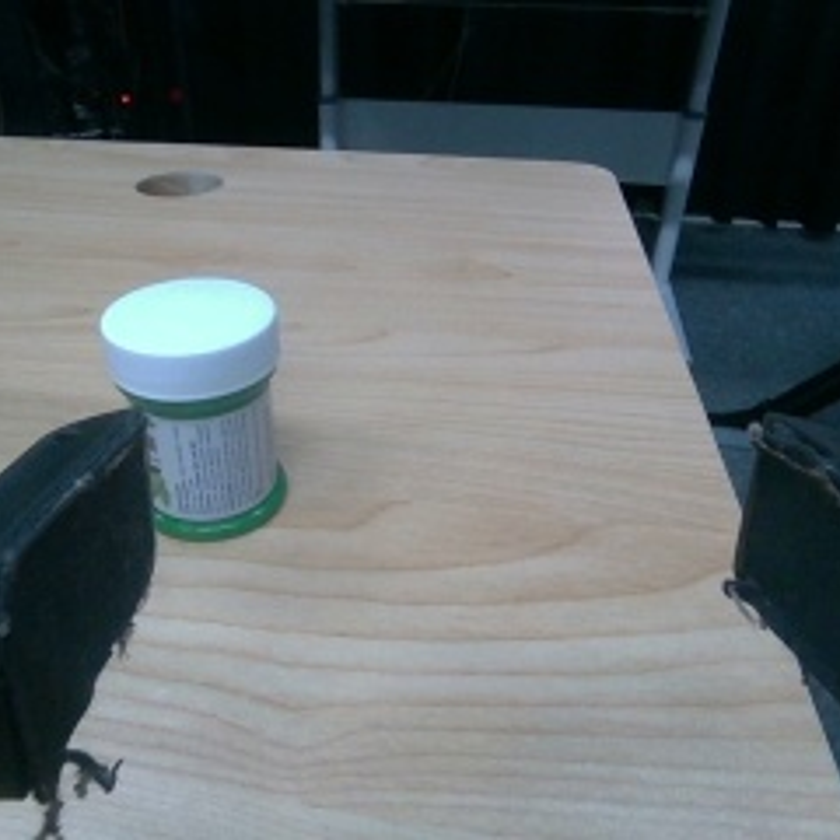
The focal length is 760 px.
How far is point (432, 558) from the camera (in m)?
0.186
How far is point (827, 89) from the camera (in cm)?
190.4
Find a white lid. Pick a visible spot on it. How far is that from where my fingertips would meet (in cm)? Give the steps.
Where the fingertips would meet: at (429, 477), depth ≈ 11.2 cm
White lid: at (187, 327), depth ≈ 16.9 cm
Forward = object depth − fingertip depth = 16.9 − 11.2 = 5.7 cm
Right of the fingertips ≈ -4.9 cm
Down from the fingertips ≈ -2.9 cm
Distance = √(forward² + right² + down²) = √(5.7² + (-4.9)² + (-2.9)²) = 8.1 cm
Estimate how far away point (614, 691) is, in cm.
15.4
